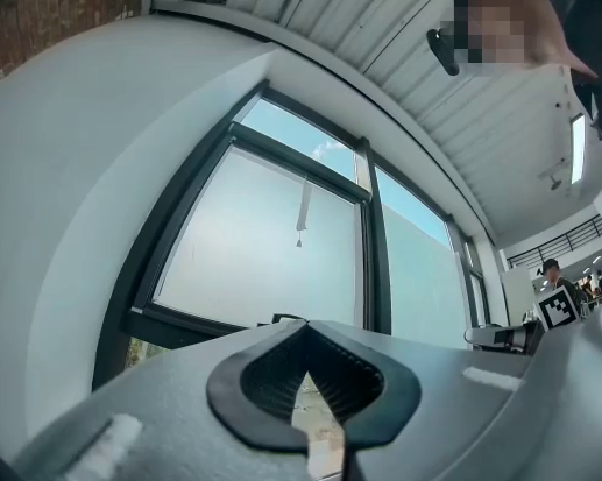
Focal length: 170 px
the spot at (365,127) camera range: 1.24 meters
true distance the spot at (365,127) to the spot at (457,148): 1.21 meters
Distance (the spot at (282,234), the spot at (406,210)): 1.29 meters
